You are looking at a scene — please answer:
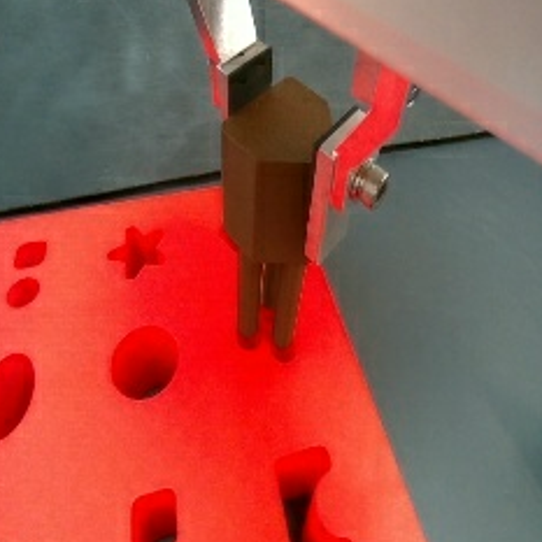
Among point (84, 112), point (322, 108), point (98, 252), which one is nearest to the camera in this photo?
point (322, 108)

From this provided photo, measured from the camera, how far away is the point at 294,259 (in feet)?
0.480

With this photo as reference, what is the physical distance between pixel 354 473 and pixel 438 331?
0.146 meters

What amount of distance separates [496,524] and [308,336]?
0.133 metres

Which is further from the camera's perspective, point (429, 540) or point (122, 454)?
point (429, 540)

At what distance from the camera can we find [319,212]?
0.384 feet

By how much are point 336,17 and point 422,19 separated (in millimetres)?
18

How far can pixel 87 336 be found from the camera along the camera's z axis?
198 mm

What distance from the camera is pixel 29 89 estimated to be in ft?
1.025

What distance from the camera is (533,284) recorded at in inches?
12.26

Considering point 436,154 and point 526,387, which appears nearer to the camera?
point 526,387

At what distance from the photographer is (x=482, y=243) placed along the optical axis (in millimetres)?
336

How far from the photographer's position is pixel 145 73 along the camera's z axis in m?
0.335

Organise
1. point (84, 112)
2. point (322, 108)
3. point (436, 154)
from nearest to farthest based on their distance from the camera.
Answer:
point (322, 108) → point (84, 112) → point (436, 154)

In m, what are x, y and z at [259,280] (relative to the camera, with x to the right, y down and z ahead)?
(-0.006, 0.003, 0.173)

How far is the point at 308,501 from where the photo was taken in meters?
0.196

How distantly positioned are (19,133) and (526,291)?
1.468 feet

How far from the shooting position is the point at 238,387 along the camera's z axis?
0.188 m

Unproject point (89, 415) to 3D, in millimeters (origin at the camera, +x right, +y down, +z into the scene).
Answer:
(-89, 53, 174)

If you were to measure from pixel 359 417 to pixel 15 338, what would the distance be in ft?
0.615

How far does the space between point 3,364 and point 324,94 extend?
32.8 centimetres

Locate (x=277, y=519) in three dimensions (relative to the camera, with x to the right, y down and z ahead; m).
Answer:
(0.003, 0.080, 0.155)

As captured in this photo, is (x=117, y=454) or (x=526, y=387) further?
(x=526, y=387)
